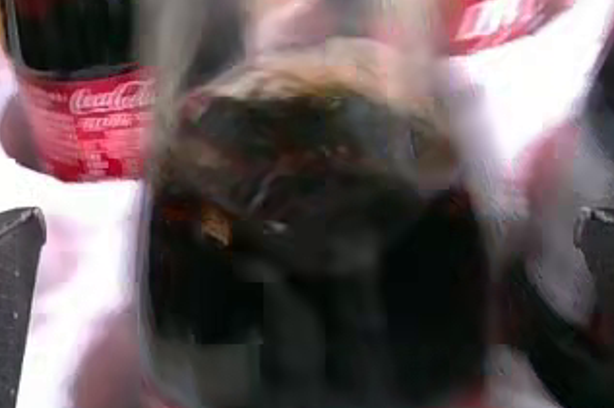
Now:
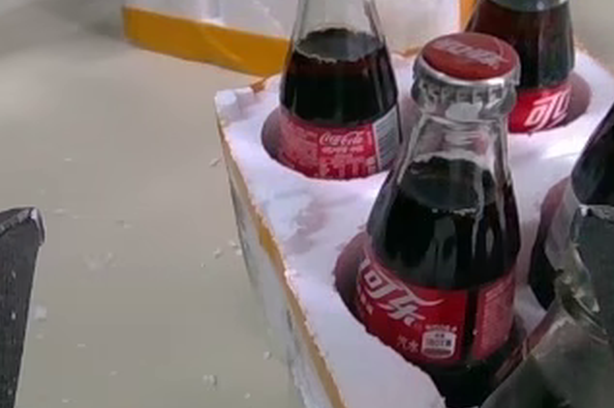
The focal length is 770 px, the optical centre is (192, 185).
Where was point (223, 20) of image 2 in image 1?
out of view
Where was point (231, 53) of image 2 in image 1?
hidden
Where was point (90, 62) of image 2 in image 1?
out of view
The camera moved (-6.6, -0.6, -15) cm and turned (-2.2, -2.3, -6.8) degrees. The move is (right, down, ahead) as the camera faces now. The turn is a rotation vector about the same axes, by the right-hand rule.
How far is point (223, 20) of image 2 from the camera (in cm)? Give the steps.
Same point in image 1: out of view, so can't triangulate
Depth by eye ≈ 52.7 cm
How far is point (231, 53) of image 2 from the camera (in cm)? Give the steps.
Same point in image 1: hidden, so can't triangulate
Depth by eye ≈ 54.0 cm
